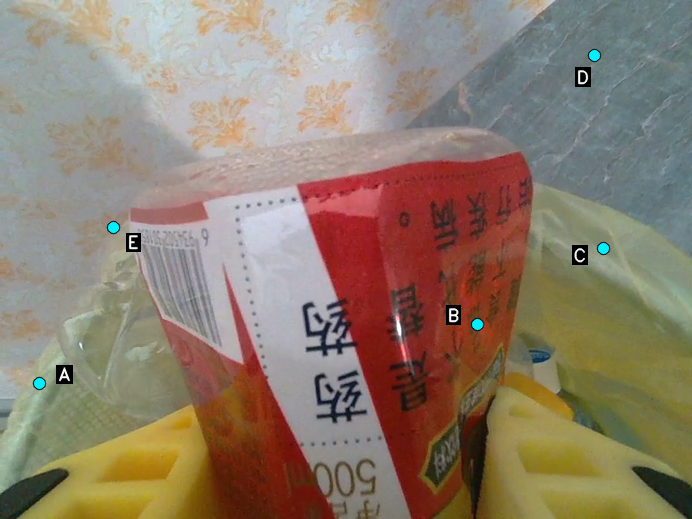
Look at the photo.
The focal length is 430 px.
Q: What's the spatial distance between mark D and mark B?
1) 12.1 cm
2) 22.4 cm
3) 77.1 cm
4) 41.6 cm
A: 4) 41.6 cm
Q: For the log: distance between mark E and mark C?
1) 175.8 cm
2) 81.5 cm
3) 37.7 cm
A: 3) 37.7 cm
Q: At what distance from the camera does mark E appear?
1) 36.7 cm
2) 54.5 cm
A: 1) 36.7 cm
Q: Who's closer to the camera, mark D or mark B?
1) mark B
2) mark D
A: 1) mark B
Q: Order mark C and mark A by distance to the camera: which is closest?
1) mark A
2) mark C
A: 2) mark C
